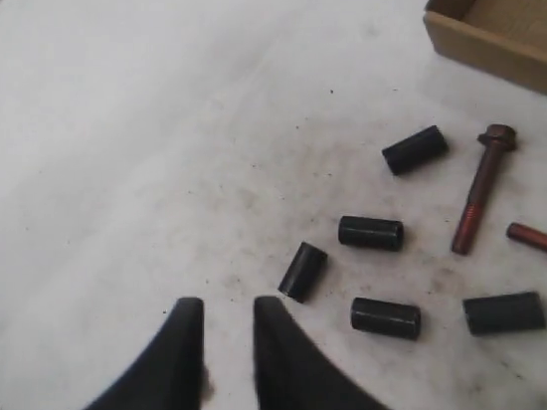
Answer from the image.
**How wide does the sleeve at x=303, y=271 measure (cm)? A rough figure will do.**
2 centimetres.

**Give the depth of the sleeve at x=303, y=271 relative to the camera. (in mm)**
296 millimetres.

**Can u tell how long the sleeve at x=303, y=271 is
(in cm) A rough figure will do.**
3 centimetres.

